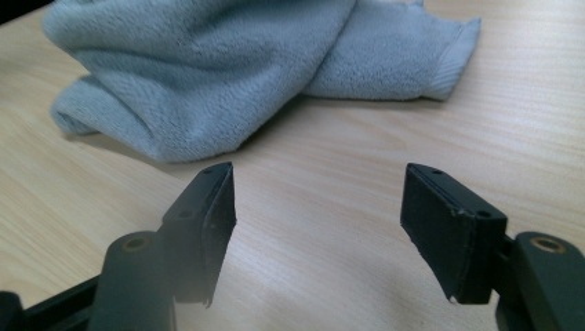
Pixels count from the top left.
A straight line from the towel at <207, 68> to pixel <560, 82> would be 9.0 inches long.
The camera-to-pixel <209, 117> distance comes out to 7.4 inches.
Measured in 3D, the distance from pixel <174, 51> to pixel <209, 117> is 1.7 inches.
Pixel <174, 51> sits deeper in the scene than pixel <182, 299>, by 4.4 inches.
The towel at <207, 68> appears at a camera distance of 7.4 inches.
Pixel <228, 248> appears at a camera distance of 5.9 inches.
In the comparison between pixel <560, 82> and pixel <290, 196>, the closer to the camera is pixel <290, 196>.
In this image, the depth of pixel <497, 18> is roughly 10.1 inches.
